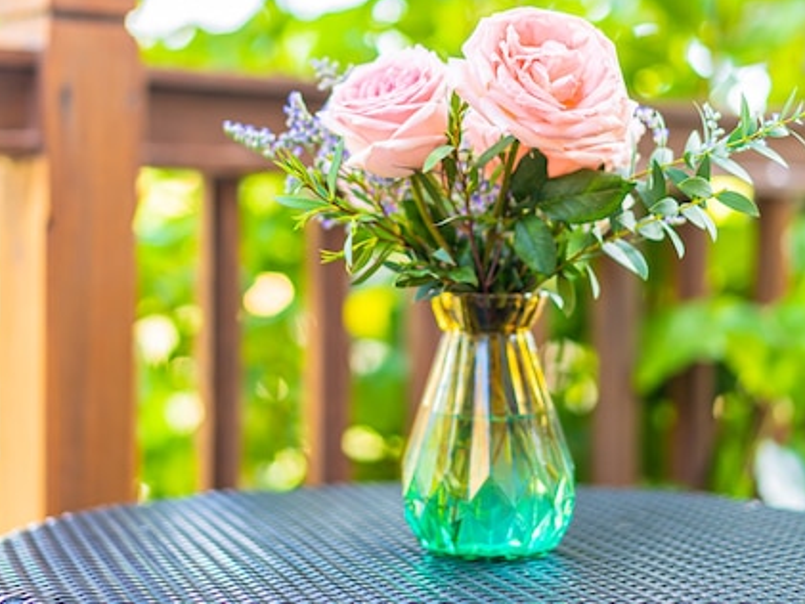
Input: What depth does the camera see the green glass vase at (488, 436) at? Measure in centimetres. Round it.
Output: ~113cm
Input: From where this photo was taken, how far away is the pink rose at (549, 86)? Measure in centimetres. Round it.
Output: ~106cm
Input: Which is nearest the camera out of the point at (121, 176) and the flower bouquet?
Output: The flower bouquet
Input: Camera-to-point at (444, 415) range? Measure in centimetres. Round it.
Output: ~115cm
